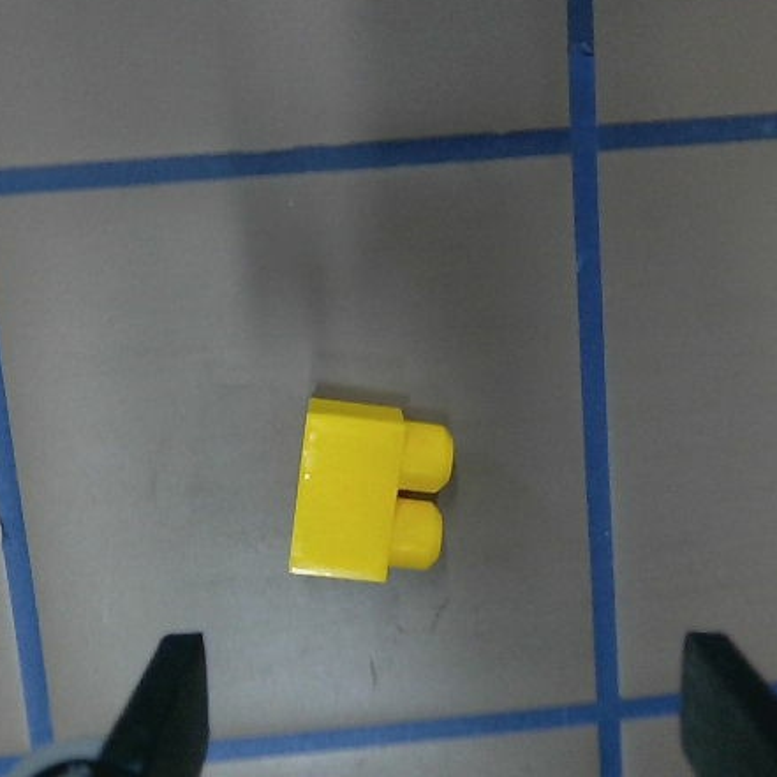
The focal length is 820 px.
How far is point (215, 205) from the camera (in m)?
0.311
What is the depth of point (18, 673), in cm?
33.6
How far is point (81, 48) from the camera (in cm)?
30.0
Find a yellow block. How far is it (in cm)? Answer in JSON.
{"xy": [353, 531], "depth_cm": 29.9}
